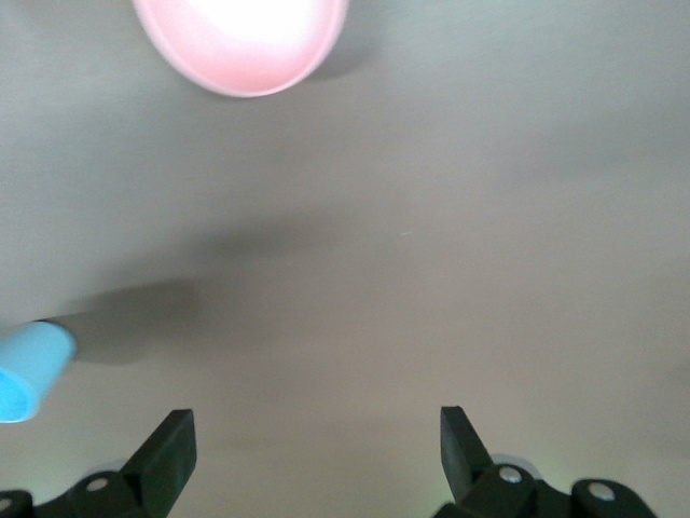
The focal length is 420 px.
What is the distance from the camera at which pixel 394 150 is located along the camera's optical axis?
361 mm

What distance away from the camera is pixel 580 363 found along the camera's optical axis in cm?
46.5

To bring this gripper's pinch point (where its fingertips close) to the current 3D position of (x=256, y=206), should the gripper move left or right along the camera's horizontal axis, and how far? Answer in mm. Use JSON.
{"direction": "left", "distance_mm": 75}

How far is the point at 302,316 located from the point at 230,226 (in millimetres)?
123

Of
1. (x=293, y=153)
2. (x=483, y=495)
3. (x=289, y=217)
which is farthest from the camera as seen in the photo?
(x=289, y=217)

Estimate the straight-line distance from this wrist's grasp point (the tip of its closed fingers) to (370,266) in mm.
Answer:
260

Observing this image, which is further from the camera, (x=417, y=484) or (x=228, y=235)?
(x=417, y=484)

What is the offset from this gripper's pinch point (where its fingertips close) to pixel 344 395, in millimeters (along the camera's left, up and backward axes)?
(-7, -102, -338)

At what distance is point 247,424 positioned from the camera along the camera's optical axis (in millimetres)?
532

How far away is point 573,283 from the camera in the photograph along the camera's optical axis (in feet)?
1.37

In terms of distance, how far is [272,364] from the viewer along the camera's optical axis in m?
0.48

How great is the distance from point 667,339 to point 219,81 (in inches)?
20.04

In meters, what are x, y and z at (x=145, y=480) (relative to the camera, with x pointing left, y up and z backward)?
(0.056, -0.060, -0.114)

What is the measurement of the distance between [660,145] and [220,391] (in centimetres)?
51.6

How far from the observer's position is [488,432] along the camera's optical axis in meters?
0.52

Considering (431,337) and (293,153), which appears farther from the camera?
(431,337)

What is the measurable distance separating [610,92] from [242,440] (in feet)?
1.82

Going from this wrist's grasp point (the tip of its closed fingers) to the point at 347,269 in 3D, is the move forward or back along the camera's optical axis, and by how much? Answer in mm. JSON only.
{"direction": "forward", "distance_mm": 255}

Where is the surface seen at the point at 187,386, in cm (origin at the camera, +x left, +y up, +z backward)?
(19.5, -15.3, -50.5)

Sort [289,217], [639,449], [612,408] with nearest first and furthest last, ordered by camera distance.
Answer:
[289,217], [612,408], [639,449]

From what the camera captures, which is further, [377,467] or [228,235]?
[377,467]

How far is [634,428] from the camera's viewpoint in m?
0.51

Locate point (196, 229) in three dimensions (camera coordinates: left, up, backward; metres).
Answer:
(0.146, 0.030, -0.403)

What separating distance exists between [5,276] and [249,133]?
1.029 ft

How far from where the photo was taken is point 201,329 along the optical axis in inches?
18.19

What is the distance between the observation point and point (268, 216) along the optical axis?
39.4cm

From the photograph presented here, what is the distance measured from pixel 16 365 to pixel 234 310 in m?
0.21
